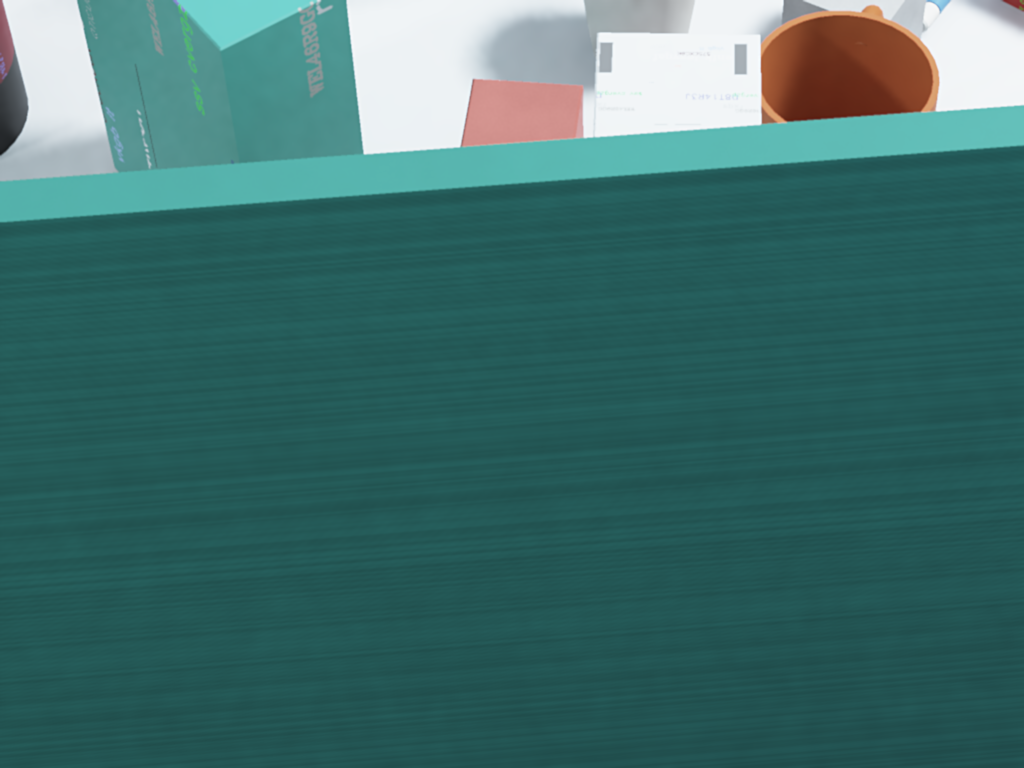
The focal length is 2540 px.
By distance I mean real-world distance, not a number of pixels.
> What's the straight distance from point (219,534) over to point (174,20)?
21.5 cm
> Let me know the depth of point (329,58).
105.5 cm
> Is point (1010,756) or point (174,20) the nearer one?
point (174,20)
> How far away from the viewer does point (970,721) sit?
123.7 cm
